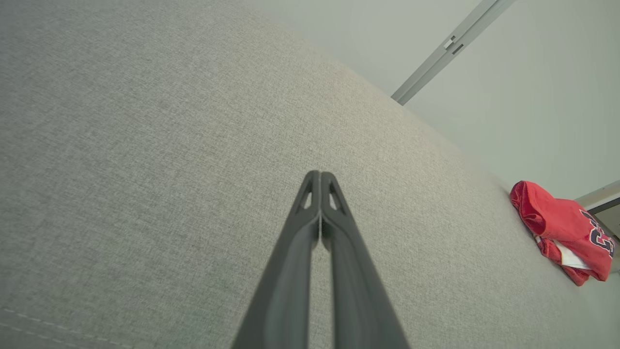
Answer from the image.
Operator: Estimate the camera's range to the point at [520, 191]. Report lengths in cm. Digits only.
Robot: 47.2
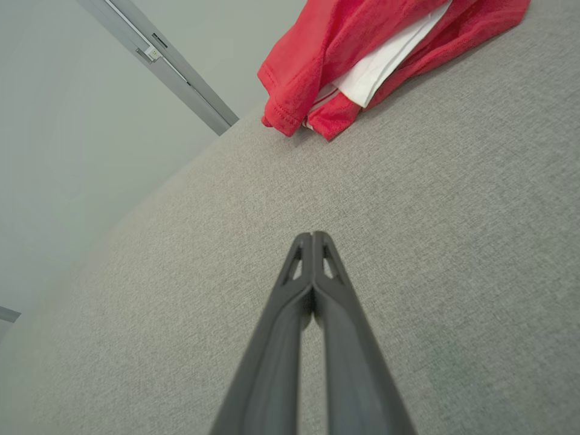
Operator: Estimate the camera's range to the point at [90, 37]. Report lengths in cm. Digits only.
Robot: 57.9
